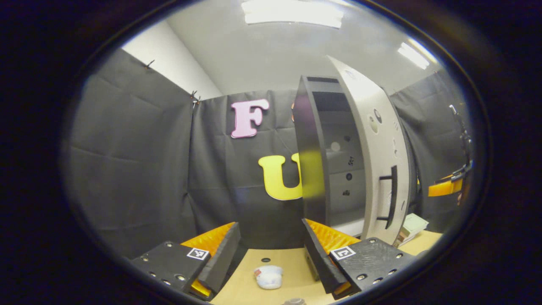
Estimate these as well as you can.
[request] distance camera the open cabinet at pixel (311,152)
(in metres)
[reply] 0.47
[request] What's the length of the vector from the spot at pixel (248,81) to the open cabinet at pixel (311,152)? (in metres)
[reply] 2.51
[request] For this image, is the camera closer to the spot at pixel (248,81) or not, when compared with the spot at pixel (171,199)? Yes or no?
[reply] no
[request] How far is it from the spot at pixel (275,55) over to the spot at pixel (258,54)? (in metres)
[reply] 0.28
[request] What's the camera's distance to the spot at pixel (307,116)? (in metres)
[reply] 0.47
